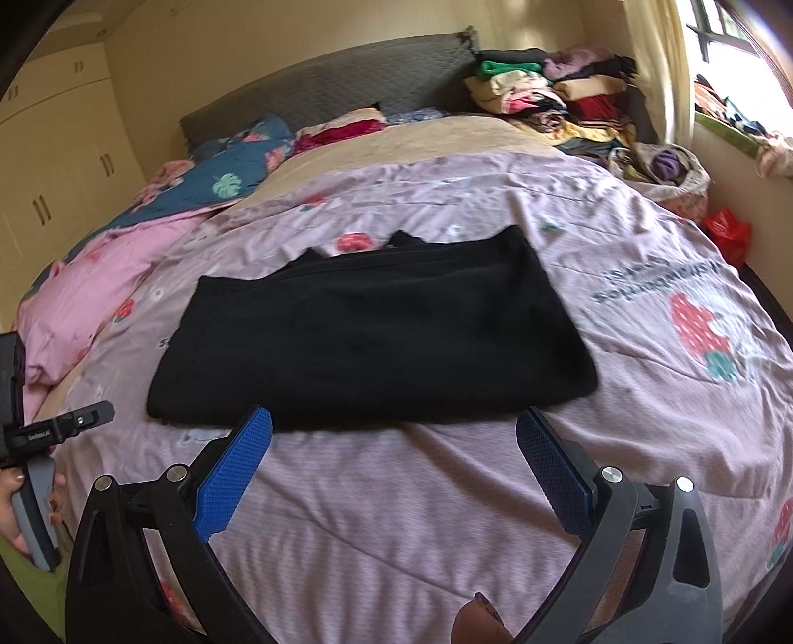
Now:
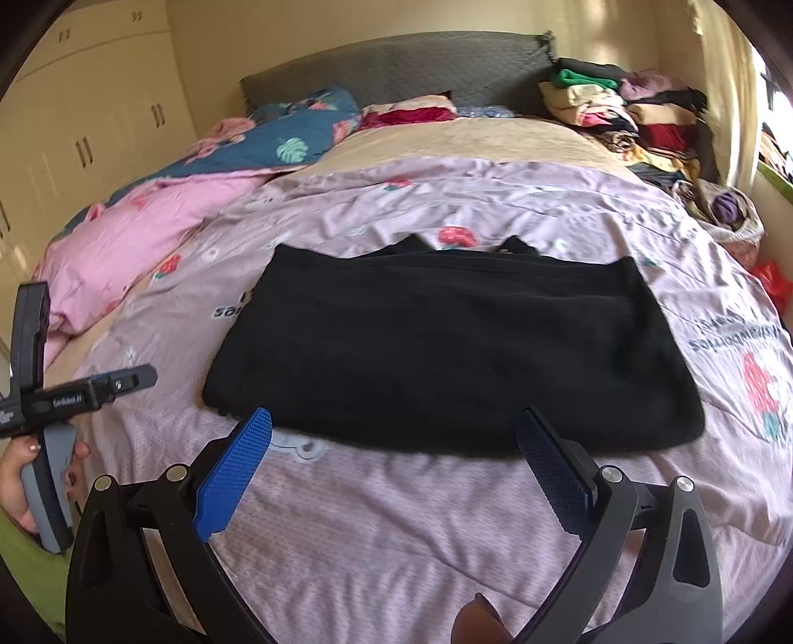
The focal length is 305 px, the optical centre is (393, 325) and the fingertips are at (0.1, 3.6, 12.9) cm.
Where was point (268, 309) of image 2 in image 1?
[193, 333]
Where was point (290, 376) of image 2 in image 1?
[204, 382]
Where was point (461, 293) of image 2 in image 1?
[335, 290]
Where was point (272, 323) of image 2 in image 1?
[194, 342]
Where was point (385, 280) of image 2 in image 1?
[278, 292]
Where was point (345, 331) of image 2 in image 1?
[244, 339]
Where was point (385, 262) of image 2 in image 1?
[283, 276]
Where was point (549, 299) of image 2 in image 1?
[418, 281]
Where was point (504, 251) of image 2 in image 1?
[389, 247]
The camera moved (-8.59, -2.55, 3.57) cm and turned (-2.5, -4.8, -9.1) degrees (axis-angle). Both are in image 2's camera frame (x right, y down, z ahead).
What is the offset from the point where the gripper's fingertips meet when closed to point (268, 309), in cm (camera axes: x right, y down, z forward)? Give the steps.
Same point in image 1: (193, 333)
Lens distortion: too large to triangulate
Estimated depth: about 28.9 cm
Right of the camera: about -12.7 cm
Down from the camera: about -1.6 cm
From the fingertips = (right, down, depth) - fingertips = (-12.7, -1.6, 28.9) - (0.1, 3.6, 12.9) = (-12.8, -5.2, 16.0) cm
Between the fingers? no
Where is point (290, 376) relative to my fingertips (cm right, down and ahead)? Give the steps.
Same point in image 1: (204, 382)
Lens distortion: too large to triangulate
Estimated depth: about 22.9 cm
Right of the camera: about -8.2 cm
Down from the camera: about 4.1 cm
From the fingertips = (right, down, depth) - fingertips = (-8.2, 4.1, 22.9) - (0.1, 3.6, 12.9) = (-8.3, 0.5, 10.0) cm
Between the fingers? no
